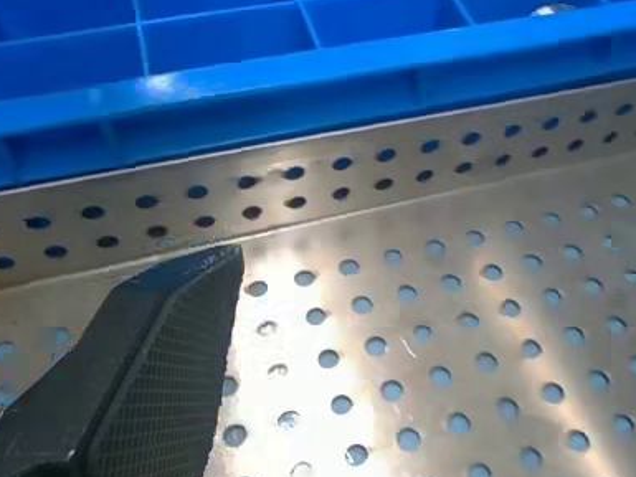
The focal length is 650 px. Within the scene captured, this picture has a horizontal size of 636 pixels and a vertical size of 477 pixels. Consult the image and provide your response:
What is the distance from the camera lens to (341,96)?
22.1 cm

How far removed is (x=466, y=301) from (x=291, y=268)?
0.064 meters

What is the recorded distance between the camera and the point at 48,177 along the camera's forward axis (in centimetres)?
21.1

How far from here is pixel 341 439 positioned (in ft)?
0.667

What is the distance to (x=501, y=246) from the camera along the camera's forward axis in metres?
0.245

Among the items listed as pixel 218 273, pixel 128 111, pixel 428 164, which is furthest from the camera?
pixel 428 164

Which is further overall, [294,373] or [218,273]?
[294,373]

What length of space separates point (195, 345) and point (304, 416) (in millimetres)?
130

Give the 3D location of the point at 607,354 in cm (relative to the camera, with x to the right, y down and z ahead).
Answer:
(9.9, 4.0, 21.8)

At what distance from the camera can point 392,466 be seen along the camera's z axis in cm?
19.8

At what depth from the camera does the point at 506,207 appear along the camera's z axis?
0.256 meters

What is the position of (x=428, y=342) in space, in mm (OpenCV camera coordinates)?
(37, 35, 222)

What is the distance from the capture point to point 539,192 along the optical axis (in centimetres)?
26.0

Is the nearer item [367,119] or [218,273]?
[218,273]

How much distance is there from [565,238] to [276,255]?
111mm

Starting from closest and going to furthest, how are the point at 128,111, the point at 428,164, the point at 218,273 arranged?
the point at 218,273 < the point at 128,111 < the point at 428,164

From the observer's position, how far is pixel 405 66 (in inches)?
8.35

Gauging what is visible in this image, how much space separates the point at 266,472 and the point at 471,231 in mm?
115

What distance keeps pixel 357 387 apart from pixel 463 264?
6.2cm

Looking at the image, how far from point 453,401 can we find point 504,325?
1.35 inches

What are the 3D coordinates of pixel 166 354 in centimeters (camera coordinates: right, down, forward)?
(-1.7, 1.2, 7.5)

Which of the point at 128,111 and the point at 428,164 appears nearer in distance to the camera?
the point at 128,111

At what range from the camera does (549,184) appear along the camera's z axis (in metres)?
0.263
